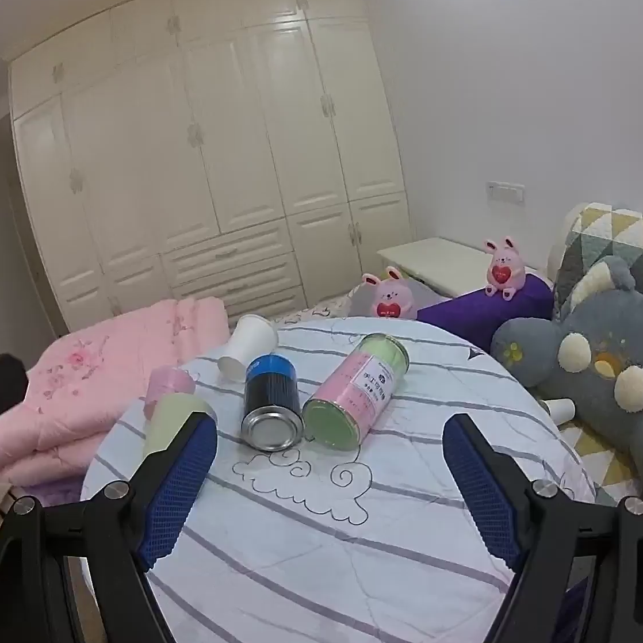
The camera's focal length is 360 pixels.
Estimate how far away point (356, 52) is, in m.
1.722
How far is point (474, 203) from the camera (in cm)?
148.6
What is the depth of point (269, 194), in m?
1.942
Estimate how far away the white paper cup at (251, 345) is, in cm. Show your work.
True size ≈ 10.6 cm
Opposite edges: (232, 381), (265, 319)
Apparent size = √((265 − 232)² + (381 − 319)²) = 70 px
Depth = focal length × true size / apparent size = 360 × 10.6 / 70 = 54.5 cm
